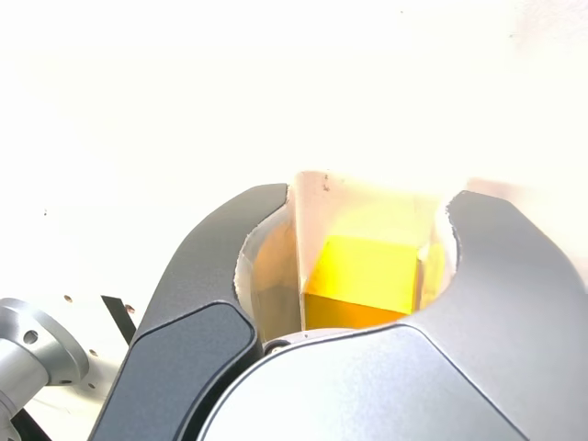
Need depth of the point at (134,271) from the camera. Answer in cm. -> It's roughly 23.3 centimeters from the lens.
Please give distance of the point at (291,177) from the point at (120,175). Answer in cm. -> That's roughly 9.9 centimeters.
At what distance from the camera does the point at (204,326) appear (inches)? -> 2.7 inches.
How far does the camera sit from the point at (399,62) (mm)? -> 121 millimeters.
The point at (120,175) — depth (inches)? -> It's about 7.6 inches away.
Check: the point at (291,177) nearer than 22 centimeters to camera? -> yes
